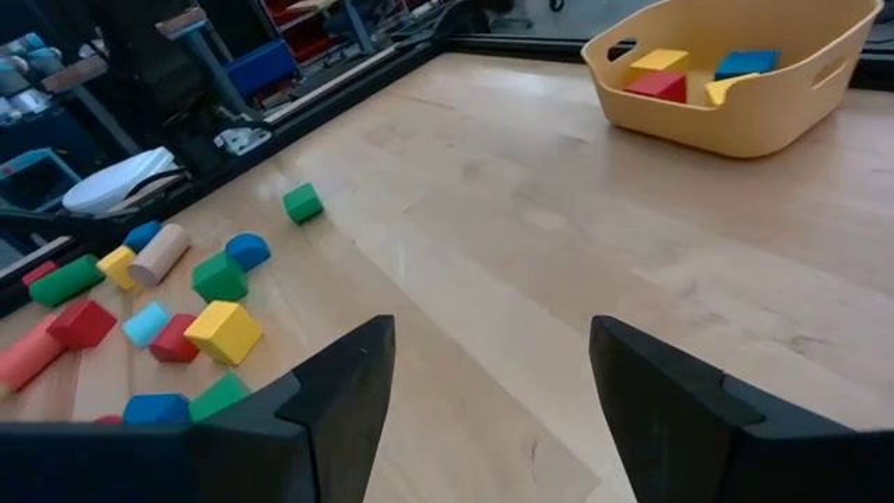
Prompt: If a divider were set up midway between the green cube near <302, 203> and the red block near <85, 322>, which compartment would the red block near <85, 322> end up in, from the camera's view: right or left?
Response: left

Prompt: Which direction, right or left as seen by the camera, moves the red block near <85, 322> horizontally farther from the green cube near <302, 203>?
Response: left

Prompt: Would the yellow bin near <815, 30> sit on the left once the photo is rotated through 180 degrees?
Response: yes

